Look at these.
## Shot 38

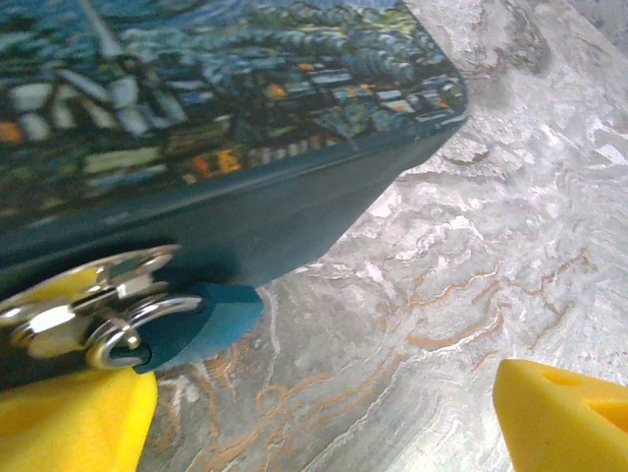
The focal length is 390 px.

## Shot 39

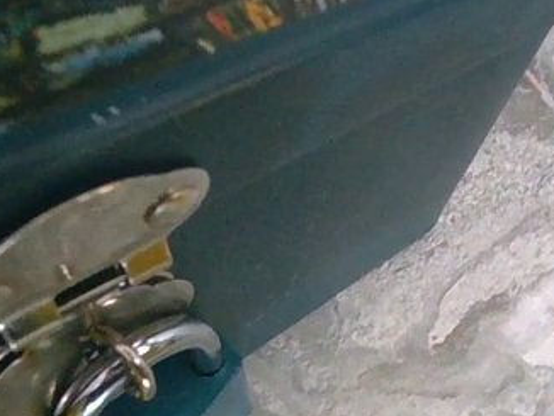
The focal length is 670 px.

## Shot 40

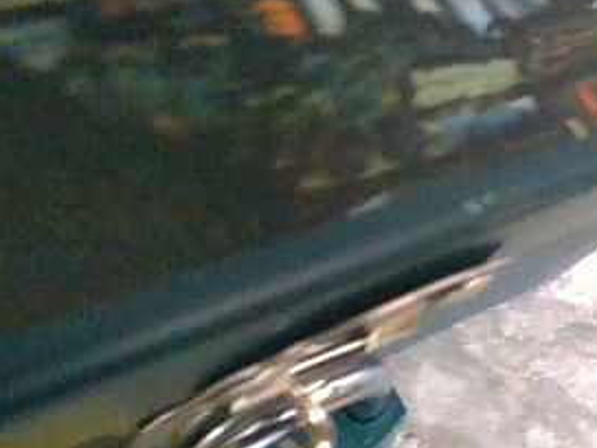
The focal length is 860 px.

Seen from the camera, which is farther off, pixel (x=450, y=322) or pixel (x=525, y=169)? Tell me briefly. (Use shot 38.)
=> The more distant is pixel (x=525, y=169).
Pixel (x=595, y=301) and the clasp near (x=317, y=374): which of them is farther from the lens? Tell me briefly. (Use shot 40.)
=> Pixel (x=595, y=301), it's more distant.
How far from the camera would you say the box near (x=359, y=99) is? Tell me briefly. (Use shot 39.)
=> Roughly 7.1 cm from the viewpoint.
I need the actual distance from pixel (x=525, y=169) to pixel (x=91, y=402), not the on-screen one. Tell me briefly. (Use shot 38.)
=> 23.9 cm
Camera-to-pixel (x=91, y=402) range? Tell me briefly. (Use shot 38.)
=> Its depth is about 7.0 cm.
